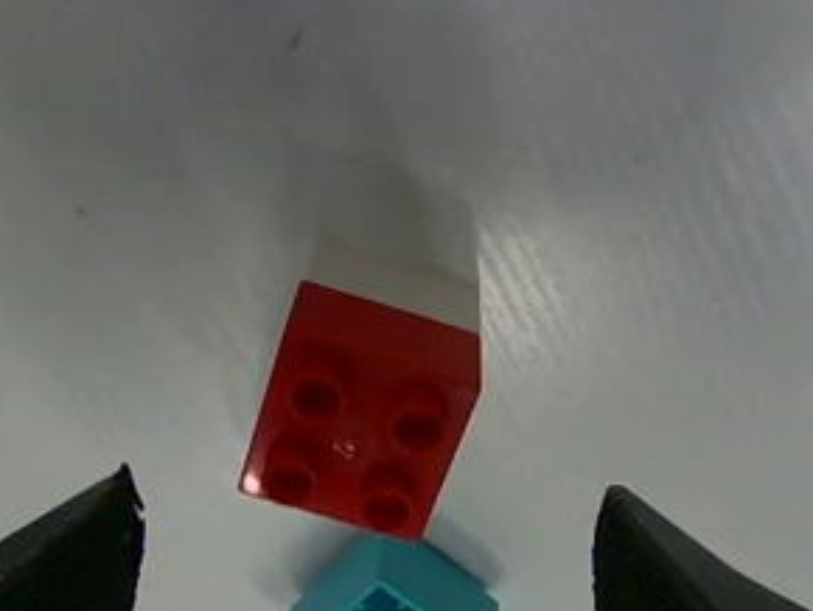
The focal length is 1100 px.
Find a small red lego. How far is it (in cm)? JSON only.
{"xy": [374, 385], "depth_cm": 17.1}
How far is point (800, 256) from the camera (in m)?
0.196
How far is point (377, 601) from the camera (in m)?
0.217
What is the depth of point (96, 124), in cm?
19.0
